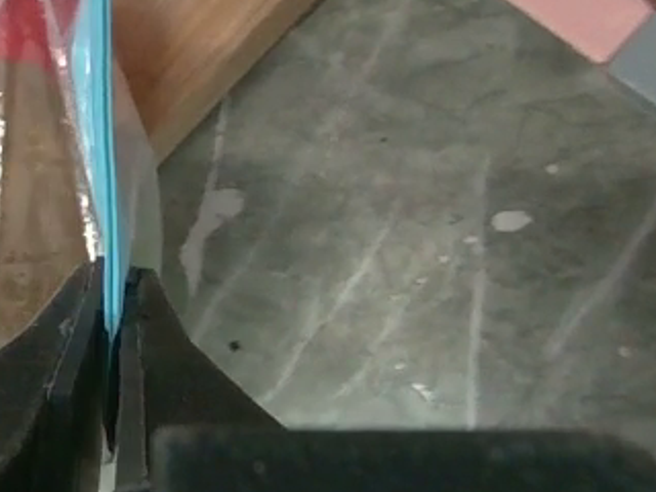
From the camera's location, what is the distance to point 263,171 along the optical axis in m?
0.253

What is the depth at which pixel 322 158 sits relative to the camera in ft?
0.809

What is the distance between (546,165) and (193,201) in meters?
0.097

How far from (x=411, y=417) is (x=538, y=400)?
30 millimetres

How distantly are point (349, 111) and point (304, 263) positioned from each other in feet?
0.141

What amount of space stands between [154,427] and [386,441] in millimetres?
49

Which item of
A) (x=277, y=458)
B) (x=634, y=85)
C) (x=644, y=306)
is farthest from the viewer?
(x=644, y=306)

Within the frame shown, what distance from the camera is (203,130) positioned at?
0.262m

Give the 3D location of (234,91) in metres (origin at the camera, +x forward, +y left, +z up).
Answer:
(0.260, 0.028, 0.046)

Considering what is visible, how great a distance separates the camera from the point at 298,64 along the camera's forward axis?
0.832ft

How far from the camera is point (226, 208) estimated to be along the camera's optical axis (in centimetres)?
25.6

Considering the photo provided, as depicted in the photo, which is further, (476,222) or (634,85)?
(476,222)

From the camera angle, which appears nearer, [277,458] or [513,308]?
[277,458]

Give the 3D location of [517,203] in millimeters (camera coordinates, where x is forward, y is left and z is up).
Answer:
(226, -44, 11)

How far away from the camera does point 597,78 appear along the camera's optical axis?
22.3cm

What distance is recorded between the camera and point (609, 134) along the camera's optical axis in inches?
8.66

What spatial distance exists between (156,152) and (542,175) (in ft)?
0.353

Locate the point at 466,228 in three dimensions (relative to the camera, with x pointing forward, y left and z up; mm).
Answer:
(230, -32, 5)

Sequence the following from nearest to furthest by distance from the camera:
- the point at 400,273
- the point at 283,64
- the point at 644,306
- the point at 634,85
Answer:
1. the point at 634,85
2. the point at 644,306
3. the point at 400,273
4. the point at 283,64

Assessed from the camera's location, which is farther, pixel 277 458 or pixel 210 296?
pixel 210 296

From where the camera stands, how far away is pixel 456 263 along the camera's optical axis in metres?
0.229

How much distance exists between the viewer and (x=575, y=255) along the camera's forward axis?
8.65 inches

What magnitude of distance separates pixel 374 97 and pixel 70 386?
16.6 cm
